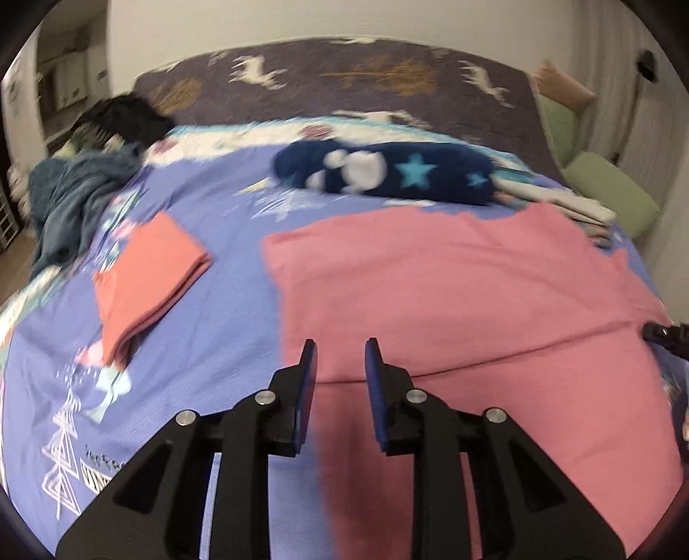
Query: what's the real distance the spot at (442, 395) to the spot at (288, 461)
Report lengths in inches.
Result: About 4 inches.
Query: If you stretched a string from the spot at (395, 502) straight to the spot at (320, 70), how long would it be in inches?
Result: About 46 inches.
Query: Which is the more distant of the spot at (288, 461) and the spot at (320, 70)?
Result: The spot at (320, 70).
Query: For this image, is the camera closer to the spot at (395, 502) or not, when compared with the spot at (442, 395)? Return a boolean.
Result: True
